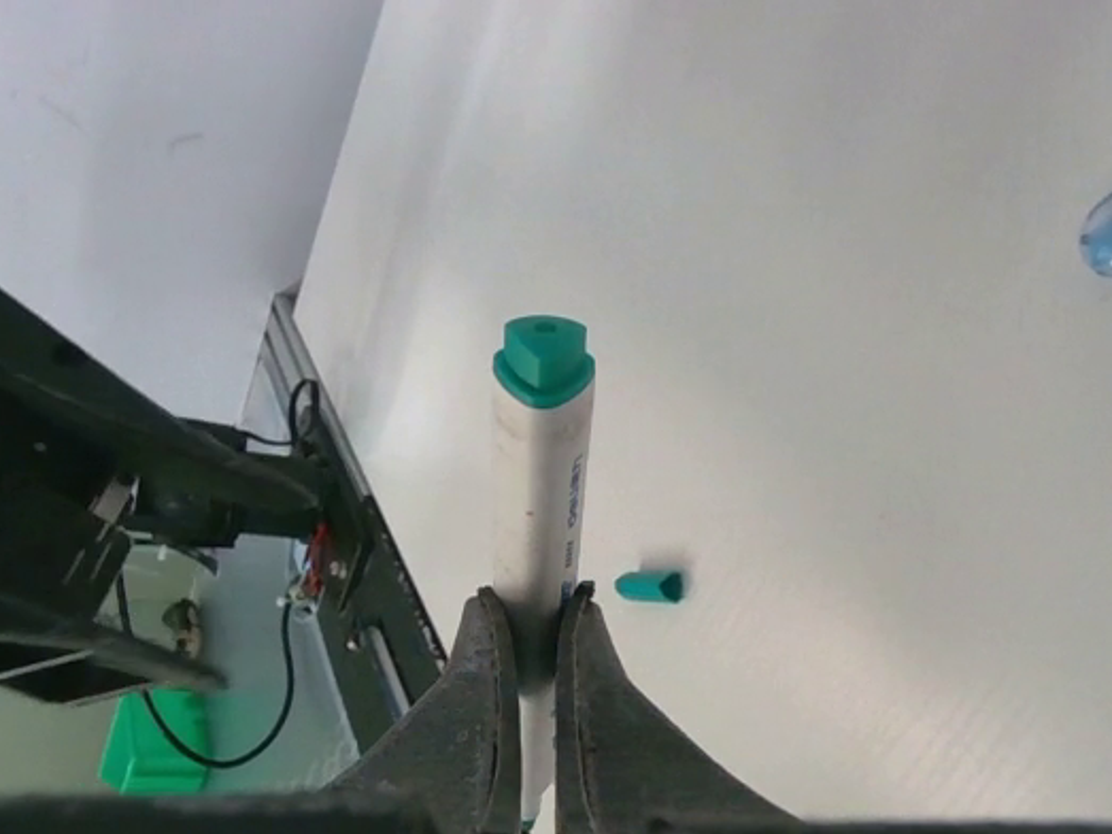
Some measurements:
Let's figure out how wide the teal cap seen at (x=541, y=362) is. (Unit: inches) 0.5
